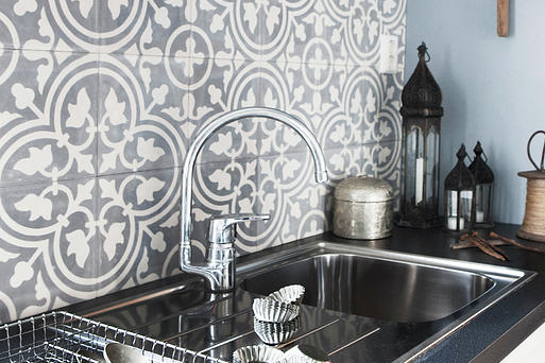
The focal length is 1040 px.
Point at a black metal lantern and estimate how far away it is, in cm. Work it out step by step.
Position in the image: (421, 145)
Edge pixels: (419, 226), (423, 44)
Apparent span = √((423 − 419)² + (226 − 44)²) = 182 px
Physical span ≈ 42.6 cm
Depth = focal length × physical span / apparent span = 1040 × 42.6 / 182 = 243.4 cm
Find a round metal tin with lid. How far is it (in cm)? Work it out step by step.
Position in the image: (363, 208)
Edge pixels: (351, 238), (374, 178)
Apparent span = √((374 − 351)² + (238 − 178)²) = 64 px
Physical span ≈ 13.6 cm
Depth = focal length × physical span / apparent span = 1040 × 13.6 / 64 = 221.0 cm
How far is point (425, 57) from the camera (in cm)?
254.2
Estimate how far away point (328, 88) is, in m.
2.260
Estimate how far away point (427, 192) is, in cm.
241.1
